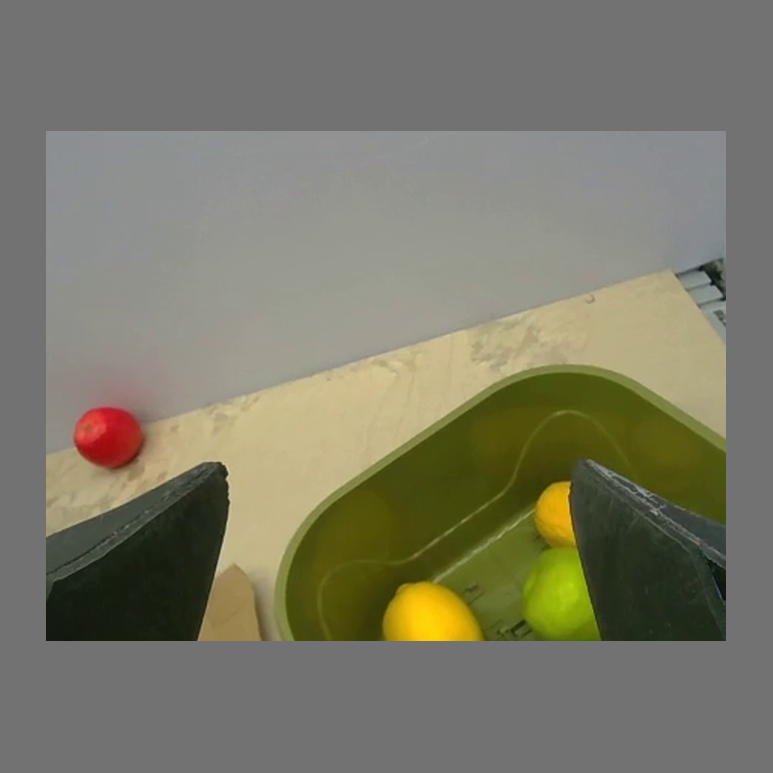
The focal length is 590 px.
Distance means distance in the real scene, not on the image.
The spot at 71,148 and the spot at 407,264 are 13.7 inches apart.
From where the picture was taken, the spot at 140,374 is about 29.9 inches away.
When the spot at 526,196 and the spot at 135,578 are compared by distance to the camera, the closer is the spot at 135,578.
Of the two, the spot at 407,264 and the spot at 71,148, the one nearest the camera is the spot at 71,148.
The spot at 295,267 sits 26.2 inches from the camera.
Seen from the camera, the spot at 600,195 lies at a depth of 24.5 inches.
